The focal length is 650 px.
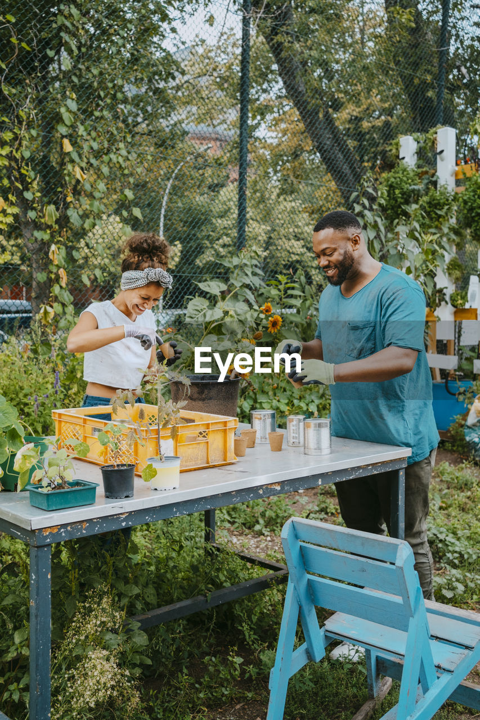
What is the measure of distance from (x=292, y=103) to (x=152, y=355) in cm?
432

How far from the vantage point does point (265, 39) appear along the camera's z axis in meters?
5.68

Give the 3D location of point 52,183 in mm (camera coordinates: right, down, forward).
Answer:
(-1348, -1269, 4629)

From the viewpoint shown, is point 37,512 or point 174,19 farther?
point 174,19

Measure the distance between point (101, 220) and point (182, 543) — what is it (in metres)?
2.66

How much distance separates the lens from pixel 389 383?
8.58ft

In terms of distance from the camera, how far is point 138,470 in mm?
2066

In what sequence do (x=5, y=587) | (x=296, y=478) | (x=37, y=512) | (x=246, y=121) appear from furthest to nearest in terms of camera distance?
(x=246, y=121) > (x=5, y=587) > (x=296, y=478) > (x=37, y=512)

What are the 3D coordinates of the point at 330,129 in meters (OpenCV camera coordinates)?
(0.93, -2.38, 6.65)

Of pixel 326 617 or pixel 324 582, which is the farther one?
pixel 326 617

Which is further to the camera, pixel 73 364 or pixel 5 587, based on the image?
pixel 73 364

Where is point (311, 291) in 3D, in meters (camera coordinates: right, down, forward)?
(0.60, -0.58, 5.46)

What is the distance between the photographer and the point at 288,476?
6.98ft

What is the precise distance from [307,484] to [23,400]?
2566 millimetres

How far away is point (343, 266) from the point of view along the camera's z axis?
2.69 meters

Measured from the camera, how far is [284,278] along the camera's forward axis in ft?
17.1

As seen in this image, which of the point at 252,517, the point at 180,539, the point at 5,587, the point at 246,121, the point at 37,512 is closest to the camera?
the point at 37,512

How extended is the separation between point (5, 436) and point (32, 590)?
1.42 ft

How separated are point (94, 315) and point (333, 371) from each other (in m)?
1.04

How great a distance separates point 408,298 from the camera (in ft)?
8.21

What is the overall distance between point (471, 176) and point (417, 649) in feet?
17.1

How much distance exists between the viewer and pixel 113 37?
16.2 ft

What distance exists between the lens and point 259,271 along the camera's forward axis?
5.04 metres
